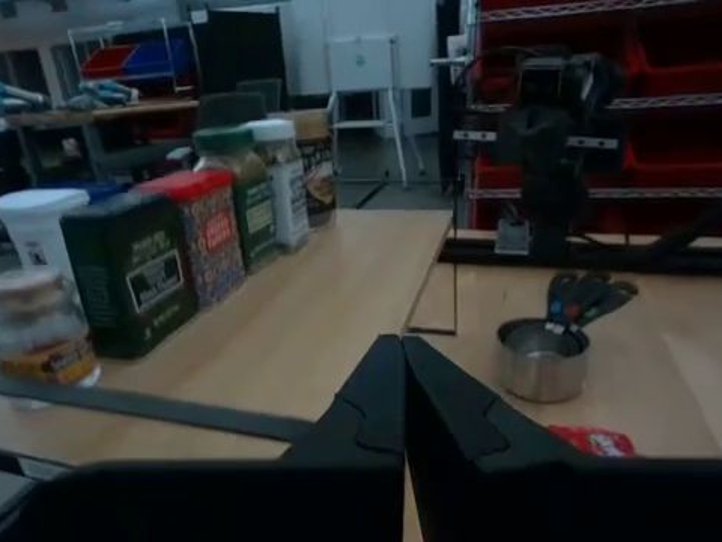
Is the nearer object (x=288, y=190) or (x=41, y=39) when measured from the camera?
(x=288, y=190)

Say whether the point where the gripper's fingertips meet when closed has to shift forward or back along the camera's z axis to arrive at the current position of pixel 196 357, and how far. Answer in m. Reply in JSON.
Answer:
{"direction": "forward", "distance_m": 0.153}

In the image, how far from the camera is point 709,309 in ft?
1.934

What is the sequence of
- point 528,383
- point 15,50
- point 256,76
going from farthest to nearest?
point 15,50 → point 256,76 → point 528,383

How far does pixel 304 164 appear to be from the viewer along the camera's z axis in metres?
0.447

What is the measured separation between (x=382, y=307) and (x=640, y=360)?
339 millimetres

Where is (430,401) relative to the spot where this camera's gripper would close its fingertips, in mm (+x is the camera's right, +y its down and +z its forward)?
(1, 0, -32)

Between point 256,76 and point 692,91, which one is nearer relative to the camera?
point 692,91

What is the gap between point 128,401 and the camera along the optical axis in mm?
171

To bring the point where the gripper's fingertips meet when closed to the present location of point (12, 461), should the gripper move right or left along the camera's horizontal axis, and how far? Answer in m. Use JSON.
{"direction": "left", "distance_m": 0.154}

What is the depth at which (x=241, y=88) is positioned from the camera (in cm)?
371.5

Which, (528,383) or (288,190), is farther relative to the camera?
(528,383)

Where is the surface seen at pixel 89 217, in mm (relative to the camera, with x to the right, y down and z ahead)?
(-130, -26, 231)

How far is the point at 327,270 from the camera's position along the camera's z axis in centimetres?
37.7

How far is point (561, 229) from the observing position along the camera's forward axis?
28.42 inches

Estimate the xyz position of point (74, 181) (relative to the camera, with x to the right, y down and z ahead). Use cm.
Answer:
(-201.1, -62.8, 339.4)

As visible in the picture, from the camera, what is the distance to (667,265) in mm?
696

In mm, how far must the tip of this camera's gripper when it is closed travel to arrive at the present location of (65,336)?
190

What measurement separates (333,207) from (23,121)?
373.5 cm

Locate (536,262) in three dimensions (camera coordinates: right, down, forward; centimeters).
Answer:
(27.1, -1.3, 75.3)

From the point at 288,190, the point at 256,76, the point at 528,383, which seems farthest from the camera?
the point at 256,76

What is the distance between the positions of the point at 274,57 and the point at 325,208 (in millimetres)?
4771

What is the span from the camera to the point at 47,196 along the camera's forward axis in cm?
257.5

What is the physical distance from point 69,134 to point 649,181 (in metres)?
3.644

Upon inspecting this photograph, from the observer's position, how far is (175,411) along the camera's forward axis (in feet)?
0.537

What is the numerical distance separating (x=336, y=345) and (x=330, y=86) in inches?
216.13

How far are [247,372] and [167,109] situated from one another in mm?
4011
